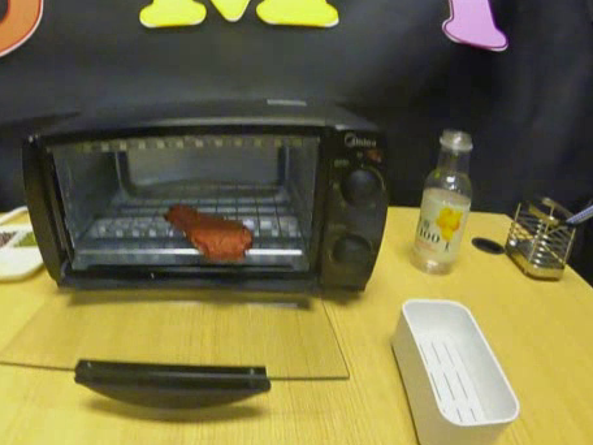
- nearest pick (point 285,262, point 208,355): Point 208,355
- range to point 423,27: 69.0 cm
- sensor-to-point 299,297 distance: 42.3 cm
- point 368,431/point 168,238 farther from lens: Point 168,238
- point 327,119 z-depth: 36.4 cm
